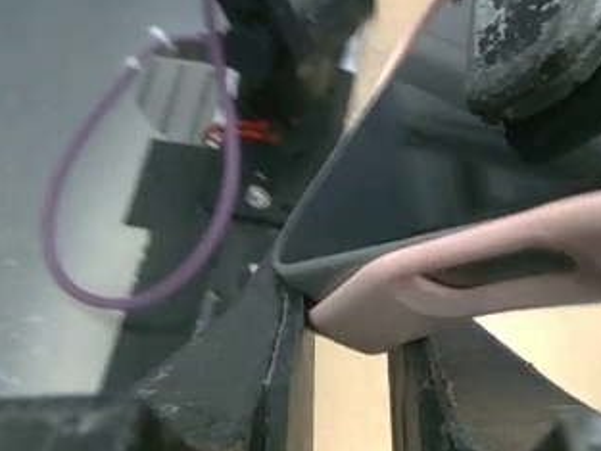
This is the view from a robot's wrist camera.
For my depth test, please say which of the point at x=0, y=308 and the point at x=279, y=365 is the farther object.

The more distant is the point at x=0, y=308.

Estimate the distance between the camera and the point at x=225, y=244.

The depth is 20.9 inches.

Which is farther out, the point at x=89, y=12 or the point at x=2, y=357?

My answer is the point at x=89, y=12.

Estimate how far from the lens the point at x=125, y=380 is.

Maybe 19.5 inches.

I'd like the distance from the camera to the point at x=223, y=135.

It's roughly 22.0 inches from the lens.

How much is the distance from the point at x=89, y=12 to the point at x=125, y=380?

Roughly 11.0 inches.

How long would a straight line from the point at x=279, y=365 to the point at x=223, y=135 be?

About 18.7 inches apart.

